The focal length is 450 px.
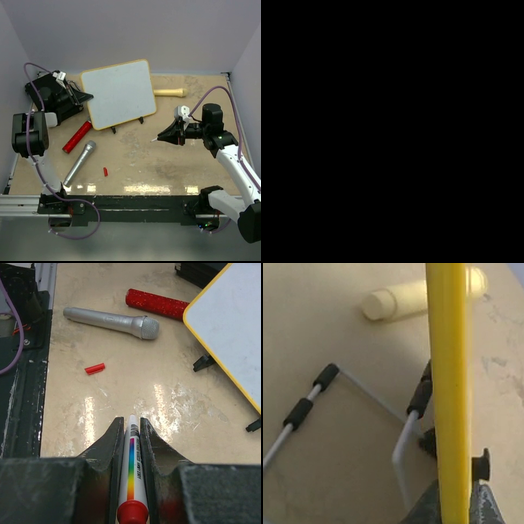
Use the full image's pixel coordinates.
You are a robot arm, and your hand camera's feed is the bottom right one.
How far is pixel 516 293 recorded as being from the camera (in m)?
0.798

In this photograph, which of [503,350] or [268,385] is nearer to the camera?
[268,385]

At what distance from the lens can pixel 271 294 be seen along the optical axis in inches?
15.38

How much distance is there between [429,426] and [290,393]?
13.8 centimetres

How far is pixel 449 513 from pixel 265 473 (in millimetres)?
219

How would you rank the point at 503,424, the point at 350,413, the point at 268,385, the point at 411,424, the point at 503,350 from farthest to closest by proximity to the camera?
the point at 503,350, the point at 503,424, the point at 411,424, the point at 350,413, the point at 268,385

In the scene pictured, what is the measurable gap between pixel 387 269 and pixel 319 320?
0.511 ft

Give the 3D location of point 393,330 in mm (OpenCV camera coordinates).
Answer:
(2, -64, 477)

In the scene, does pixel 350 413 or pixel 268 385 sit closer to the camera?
pixel 268 385

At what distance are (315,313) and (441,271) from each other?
34.3 cm

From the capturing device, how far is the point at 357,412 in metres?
0.379

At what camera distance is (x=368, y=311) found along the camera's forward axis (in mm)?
449

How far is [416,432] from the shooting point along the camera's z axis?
0.409 meters

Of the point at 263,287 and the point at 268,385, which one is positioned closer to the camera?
the point at 268,385

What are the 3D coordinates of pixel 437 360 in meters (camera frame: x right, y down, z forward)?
(0.009, -0.006, 0.087)

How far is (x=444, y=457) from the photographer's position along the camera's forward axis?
9.7 cm

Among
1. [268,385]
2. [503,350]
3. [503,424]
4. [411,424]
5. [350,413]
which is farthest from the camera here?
[503,350]

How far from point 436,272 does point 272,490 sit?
0.244 m

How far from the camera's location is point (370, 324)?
0.454 meters

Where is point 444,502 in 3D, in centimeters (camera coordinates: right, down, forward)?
(1.2, 2.5, 10.2)

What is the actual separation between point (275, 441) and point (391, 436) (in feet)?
0.349

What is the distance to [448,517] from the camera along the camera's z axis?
102mm

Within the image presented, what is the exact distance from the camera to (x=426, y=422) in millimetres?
428
